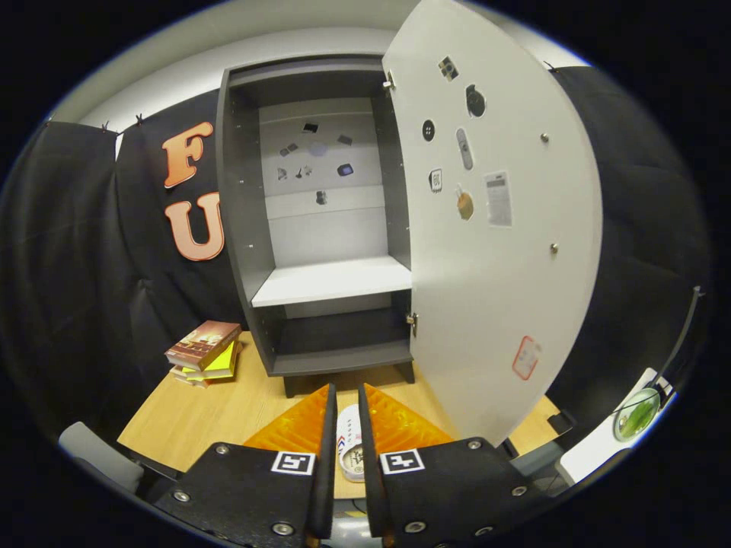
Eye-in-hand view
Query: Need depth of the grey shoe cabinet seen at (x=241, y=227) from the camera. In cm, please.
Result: 45.1 cm.
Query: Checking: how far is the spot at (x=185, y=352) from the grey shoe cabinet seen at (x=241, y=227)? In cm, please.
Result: 50.2 cm.
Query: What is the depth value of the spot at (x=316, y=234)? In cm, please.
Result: 68.8 cm.
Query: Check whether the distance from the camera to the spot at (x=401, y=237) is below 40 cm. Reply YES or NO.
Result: NO.
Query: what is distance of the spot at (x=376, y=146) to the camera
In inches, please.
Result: 25.2 in.
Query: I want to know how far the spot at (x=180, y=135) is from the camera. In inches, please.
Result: 23.4 in.
